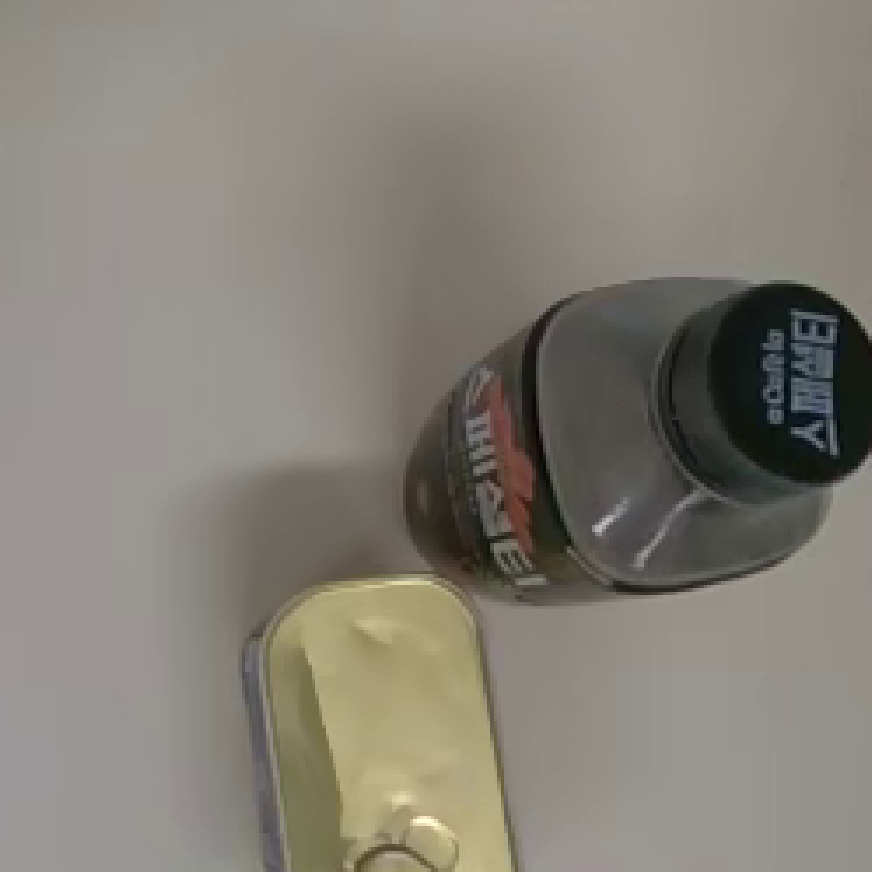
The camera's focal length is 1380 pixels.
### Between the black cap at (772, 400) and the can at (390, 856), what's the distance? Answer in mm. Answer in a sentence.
The actual distance between the black cap at (772, 400) and the can at (390, 856) is close to 152 millimeters.

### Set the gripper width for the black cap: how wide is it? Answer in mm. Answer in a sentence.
The real width of the black cap is roughly 41 millimeters.

